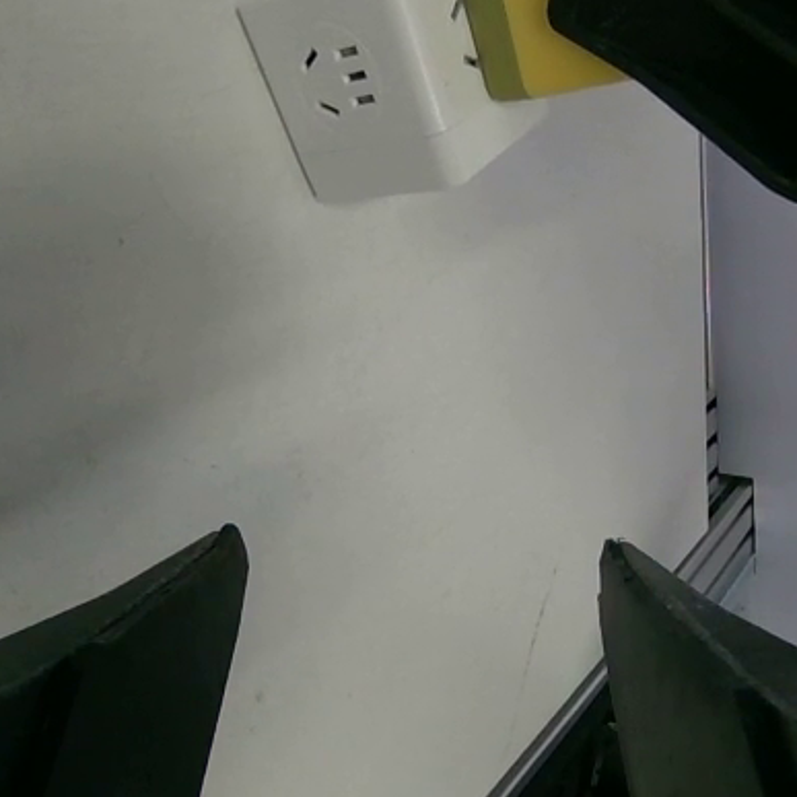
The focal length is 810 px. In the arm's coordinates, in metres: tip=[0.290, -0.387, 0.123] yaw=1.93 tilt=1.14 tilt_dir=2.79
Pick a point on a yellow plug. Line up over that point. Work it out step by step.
Yellow plug: at (526, 60)
Spot straight below the gripper: (97, 493)
Offset right in the image ≈ 0.075 m
Offset up in the image ≈ 0.115 m
Image right, in the arm's axes = (cos(yaw), sin(yaw)) = (cos(1.93), sin(1.93)) = (-0.352, 0.936)
Image up, in the arm's axes = (-sin(yaw), cos(yaw)) = (-0.936, -0.352)
Move = offset right · image right + offset up · image up = 0.075 · (-0.352, 0.936) + 0.115 · (-0.936, -0.352) = (-0.134, 0.030) m
Target = tip + move = (0.290, -0.387) + (-0.134, 0.030) = (0.156, -0.357) m
Distance to move = √((-0.134)² + 0.030²) = 0.137 m
Lined up before the move (within 0.02 m)? 0.137 ≥ 0.02, so no
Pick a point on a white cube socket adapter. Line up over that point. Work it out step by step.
White cube socket adapter: at (365, 52)
Spot straight below the gripper: (97, 493)
Offset right in the image ≈ 0.050 m
Offset up in the image ≈ 0.117 m
Image right, in the arm's axes = (cos(yaw), sin(yaw)) = (cos(1.93), sin(1.93)) = (-0.352, 0.936)
Image up, in the arm's axes = (-sin(yaw), cos(yaw)) = (-0.936, -0.352)
Move = offset right · image right + offset up · image up = 0.050 · (-0.352, 0.936) + 0.117 · (-0.936, -0.352) = (-0.127, 0.006) m
Target = tip + move = (0.290, -0.387) + (-0.127, 0.006) = (0.163, -0.381) m
Distance to move = √((-0.127)² + 0.006²) = 0.127 m
Lined up before the move (within 0.02 m)? 0.127 ≥ 0.02, so no
